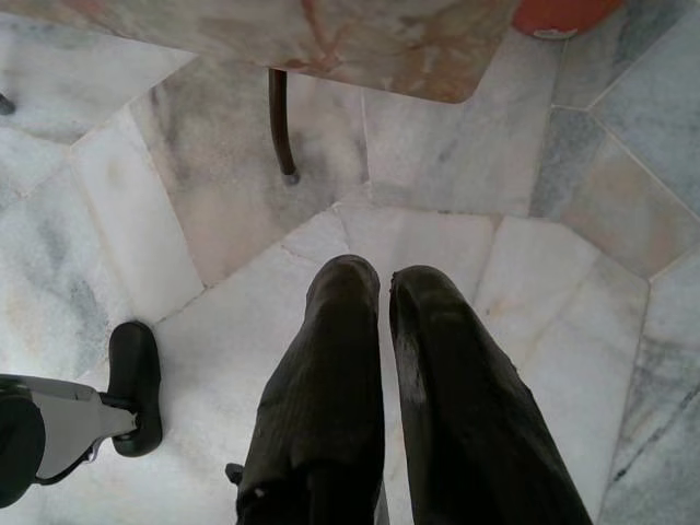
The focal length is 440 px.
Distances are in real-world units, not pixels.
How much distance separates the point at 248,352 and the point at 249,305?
69 mm

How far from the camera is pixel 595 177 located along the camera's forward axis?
0.643 metres

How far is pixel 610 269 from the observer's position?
2.106ft

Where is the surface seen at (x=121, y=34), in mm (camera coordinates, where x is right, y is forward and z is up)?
(-203, 392, 195)

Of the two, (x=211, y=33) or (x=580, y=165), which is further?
(x=580, y=165)

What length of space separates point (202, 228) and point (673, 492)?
0.780m

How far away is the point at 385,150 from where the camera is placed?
65.6 cm

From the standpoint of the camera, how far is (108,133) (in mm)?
676

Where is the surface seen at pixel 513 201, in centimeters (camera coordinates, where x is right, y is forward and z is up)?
(23.9, 64.8, 7.7)

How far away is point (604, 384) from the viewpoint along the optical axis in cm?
64.1

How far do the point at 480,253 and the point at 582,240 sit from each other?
5.85 inches

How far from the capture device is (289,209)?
660mm

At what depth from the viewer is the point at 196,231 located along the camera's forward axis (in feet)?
2.184

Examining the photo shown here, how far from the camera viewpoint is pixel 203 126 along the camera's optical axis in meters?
0.668

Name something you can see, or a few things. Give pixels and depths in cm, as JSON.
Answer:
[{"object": "pale marble floor", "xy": [491, 220], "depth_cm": 65.0}]

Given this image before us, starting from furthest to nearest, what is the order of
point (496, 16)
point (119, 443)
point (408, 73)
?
point (119, 443) > point (408, 73) > point (496, 16)

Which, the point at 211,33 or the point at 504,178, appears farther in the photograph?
the point at 504,178

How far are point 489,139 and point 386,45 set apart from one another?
376mm
